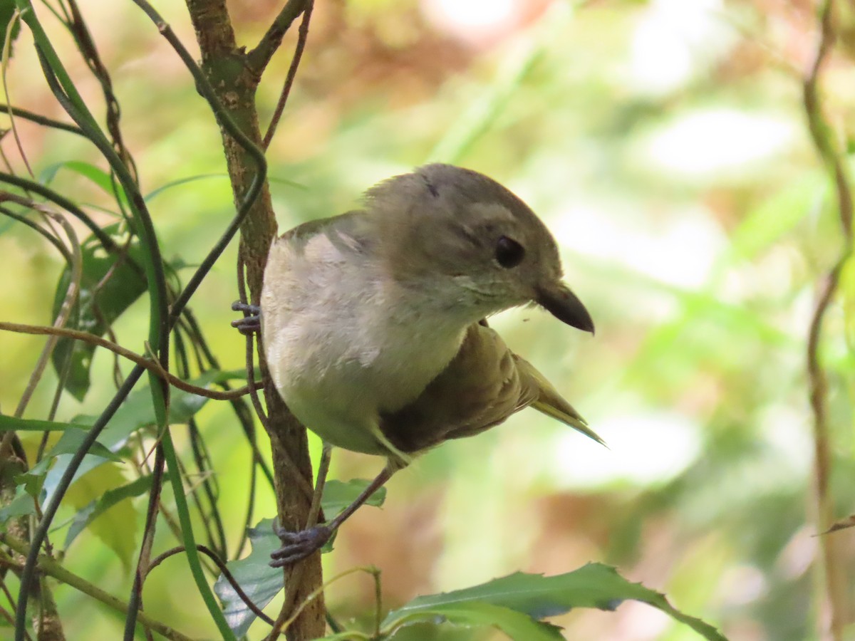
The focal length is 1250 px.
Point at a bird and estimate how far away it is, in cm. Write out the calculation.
Position in the image: (410, 320)
Edges: (273, 563), (520, 201)
Apparent size = sqrt((520 - 273)^2 + (563 - 201)^2) = 438 px
True size ≈ 8.8 cm
Depth = focal length * true size / apparent size = 1250 * 8.8 / 438 = 25.1 cm
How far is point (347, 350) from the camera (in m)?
0.244
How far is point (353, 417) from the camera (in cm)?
25.0
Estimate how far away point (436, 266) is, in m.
0.248
